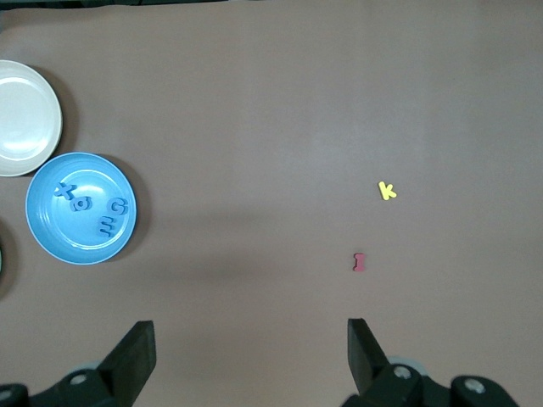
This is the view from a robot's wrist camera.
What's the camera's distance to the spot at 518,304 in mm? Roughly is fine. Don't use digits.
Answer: five hundred eighty millimetres
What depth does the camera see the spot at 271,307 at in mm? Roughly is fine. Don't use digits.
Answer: five hundred ninety-six millimetres
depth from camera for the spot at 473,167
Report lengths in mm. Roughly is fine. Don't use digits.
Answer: five hundred sixty-six millimetres
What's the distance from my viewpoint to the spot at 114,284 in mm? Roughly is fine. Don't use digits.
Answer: six hundred four millimetres
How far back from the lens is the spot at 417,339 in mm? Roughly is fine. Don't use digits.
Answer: five hundred ninety-one millimetres
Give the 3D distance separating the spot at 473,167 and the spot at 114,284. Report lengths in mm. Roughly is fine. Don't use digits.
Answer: six hundred seventy-seven millimetres
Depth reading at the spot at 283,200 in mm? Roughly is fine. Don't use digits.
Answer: five hundred eighty-two millimetres
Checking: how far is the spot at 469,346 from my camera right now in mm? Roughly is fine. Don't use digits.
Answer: five hundred eighty-nine millimetres
